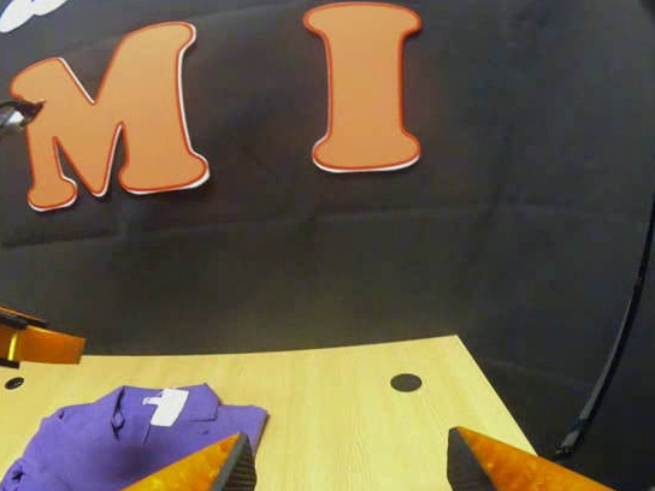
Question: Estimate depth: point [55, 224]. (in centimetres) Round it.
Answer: around 57 cm

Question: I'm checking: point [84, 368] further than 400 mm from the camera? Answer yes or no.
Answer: yes

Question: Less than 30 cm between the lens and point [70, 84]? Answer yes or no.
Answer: no

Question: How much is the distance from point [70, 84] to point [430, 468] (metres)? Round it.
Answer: around 0.80 m

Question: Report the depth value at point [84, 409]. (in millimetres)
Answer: around 520 mm

